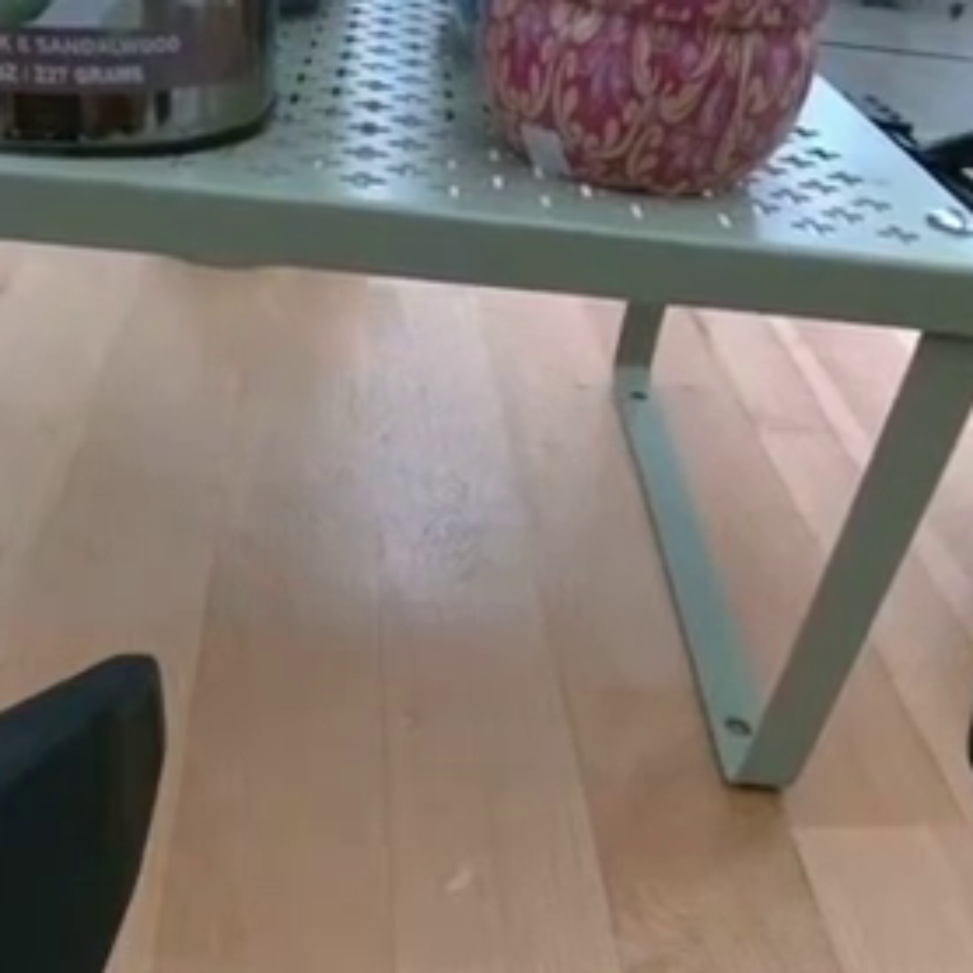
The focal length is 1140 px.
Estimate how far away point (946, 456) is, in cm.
21.2
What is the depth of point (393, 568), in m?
0.325
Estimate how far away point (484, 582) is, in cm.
32.4
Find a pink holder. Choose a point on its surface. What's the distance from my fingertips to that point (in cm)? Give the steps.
Where the fingertips would meet: at (590, 722), depth ≈ 10.9 cm
Pink holder: at (656, 15), depth ≈ 18.4 cm
Ahead = object depth - fingertip depth = 18.4 - 10.9 = 7.5 cm
Right of the fingertips ≈ 1.8 cm
Down from the fingertips ≈ -10.2 cm
Straight-line distance = sqrt(ahead^2 + right^2 + down^2) = sqrt(7.5^2 + 1.8^2 + (-10.2)^2) = 12.8 cm
